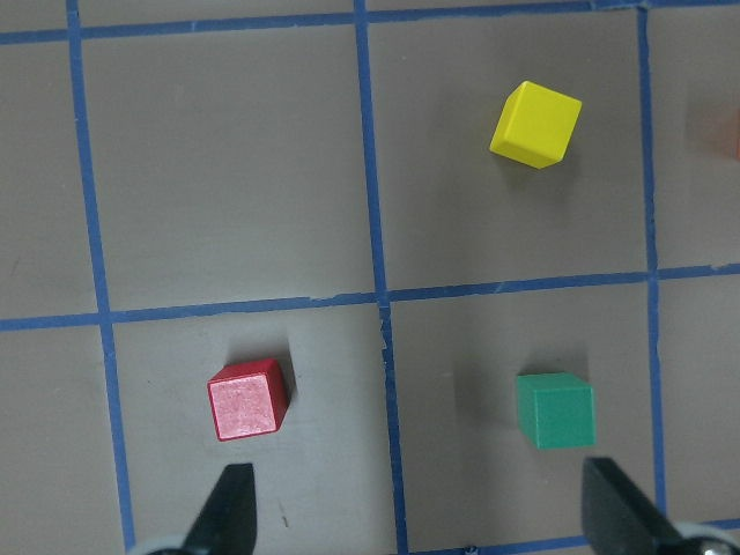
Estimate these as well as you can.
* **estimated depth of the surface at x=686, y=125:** 47.0 cm.
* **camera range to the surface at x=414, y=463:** 48.1 cm.
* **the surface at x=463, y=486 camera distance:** 48.4 cm.
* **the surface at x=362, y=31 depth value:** 45.3 cm.
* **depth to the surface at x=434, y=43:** 45.6 cm.
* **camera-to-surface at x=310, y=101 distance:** 45.5 cm.
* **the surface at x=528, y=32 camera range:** 45.9 cm.
